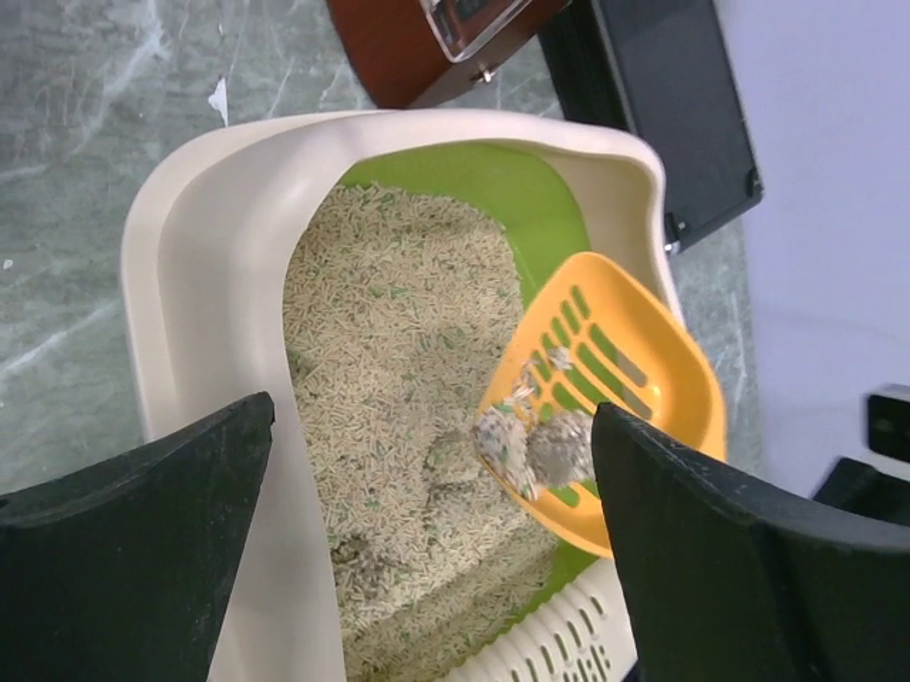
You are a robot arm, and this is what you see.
- Is the gripper's right side, from the camera's view, the side facing the yellow scoop located at <636, 358>?
- Yes.
- To place a cup beside the yellow scoop located at <636, 358> on the side away from the polished wood metronome located at <418, 53>, should it go left or right of the yellow scoop located at <636, 358> in the image?
- Right.
